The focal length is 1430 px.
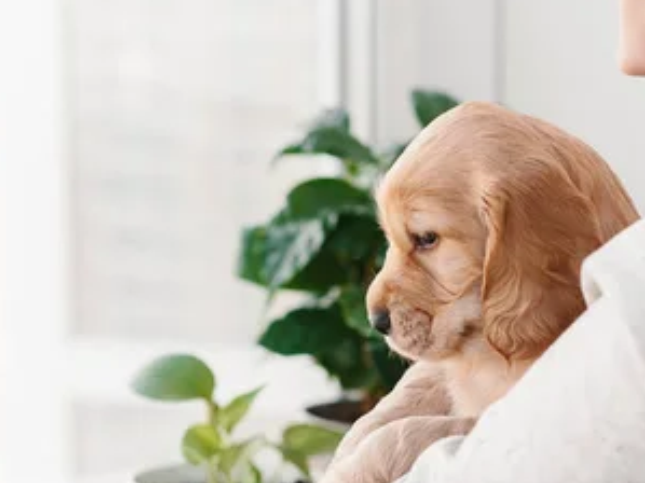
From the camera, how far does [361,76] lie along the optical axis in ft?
6.59

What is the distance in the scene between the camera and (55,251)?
2178mm

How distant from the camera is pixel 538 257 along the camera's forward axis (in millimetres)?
744

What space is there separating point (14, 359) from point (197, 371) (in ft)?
3.32

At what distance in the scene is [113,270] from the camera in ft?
7.35

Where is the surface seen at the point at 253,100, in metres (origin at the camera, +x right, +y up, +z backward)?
(-0.10, 0.21, -2.19)

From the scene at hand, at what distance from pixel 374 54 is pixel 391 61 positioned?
3 centimetres

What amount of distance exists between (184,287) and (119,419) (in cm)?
23

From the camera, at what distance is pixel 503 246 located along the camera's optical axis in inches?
29.3

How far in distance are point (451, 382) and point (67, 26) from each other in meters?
1.48

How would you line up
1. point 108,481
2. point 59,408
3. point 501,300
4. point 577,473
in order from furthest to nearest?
point 59,408
point 108,481
point 501,300
point 577,473

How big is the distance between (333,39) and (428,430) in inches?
53.9

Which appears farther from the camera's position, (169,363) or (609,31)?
(609,31)

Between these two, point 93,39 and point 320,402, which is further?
point 93,39

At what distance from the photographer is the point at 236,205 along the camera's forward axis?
7.35ft

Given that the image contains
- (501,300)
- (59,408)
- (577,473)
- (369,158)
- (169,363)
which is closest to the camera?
(577,473)

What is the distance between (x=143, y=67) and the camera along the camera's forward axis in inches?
87.4

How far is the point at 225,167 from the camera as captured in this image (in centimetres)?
223

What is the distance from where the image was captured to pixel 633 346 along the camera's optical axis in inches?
19.8

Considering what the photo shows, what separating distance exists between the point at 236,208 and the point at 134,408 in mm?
345

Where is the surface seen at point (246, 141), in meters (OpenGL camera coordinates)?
(-0.12, 0.15, -2.21)

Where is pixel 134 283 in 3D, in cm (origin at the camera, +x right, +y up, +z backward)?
(-29, -7, -226)
